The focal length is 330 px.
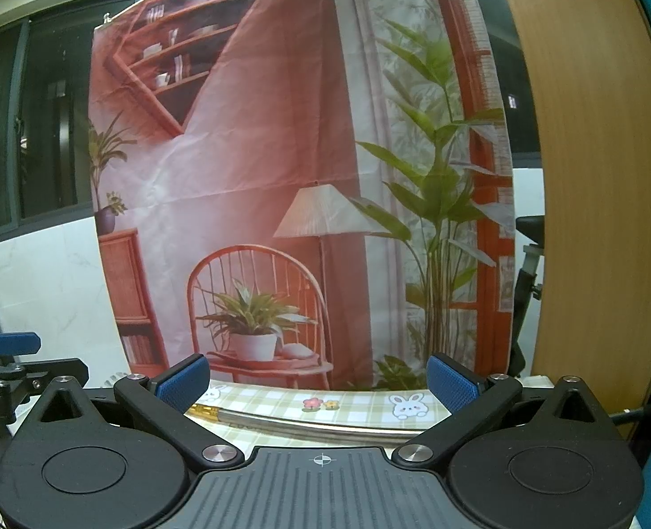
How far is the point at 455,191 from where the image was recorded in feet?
2.547

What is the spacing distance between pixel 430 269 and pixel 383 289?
0.432 ft

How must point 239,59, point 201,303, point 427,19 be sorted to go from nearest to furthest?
point 427,19, point 239,59, point 201,303

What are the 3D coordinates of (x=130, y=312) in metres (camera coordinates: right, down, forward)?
(-0.661, 0.156, 0.989)

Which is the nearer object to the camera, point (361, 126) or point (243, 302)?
point (361, 126)

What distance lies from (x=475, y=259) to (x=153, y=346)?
1.035m

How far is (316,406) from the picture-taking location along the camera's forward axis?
671mm

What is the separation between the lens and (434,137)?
759 mm

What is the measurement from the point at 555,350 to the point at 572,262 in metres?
0.200

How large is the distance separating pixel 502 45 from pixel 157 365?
1949 millimetres

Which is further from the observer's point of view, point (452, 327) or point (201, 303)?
point (201, 303)

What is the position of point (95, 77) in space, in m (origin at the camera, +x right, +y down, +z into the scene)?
(-0.833, -0.696, 0.862)

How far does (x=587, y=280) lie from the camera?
0.497 metres

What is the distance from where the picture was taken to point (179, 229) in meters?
0.904

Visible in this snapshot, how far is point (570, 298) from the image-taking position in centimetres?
53.6

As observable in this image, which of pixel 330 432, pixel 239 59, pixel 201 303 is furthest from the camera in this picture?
pixel 201 303

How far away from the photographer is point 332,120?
2.582ft

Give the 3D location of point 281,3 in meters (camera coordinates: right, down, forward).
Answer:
(-0.120, -0.743, 0.730)

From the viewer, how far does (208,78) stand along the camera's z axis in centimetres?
80.7

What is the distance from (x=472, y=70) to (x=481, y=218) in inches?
15.63

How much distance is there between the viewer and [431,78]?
2.386 ft

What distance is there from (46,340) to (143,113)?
1175 mm

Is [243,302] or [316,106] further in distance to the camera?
[243,302]
